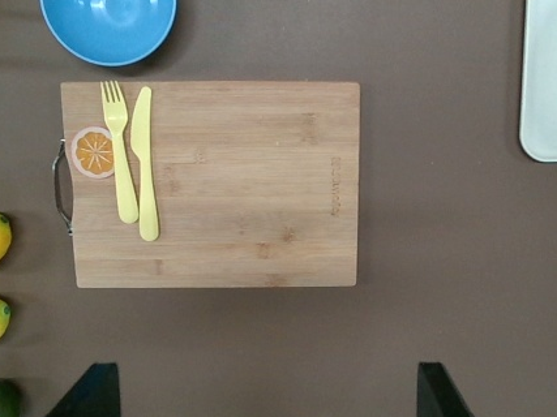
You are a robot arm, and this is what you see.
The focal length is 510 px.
Is the point at <42, 283> less than 50 centimetres out from the lens? Reply YES or NO. NO.
Between the point at <420, 415> and the point at <39, 50>, which is further from where the shot was taken? point at <39, 50>
Not the pixel distance, the real one: how far is the point at <420, 415> from the point at <168, 335>? [centimeters] 52.7
Work out how far the point at <42, 283> is from the point at <25, 331>. [centimeters] 6.7
The point at <450, 392> is how far from the camera? [centimeters] 12.9
What is the distance between the camera and the point at <168, 335>? [centimeters] 63.3
Looking at this photo, what's the depth of the point at <25, 331>? [centimeters] 63.5
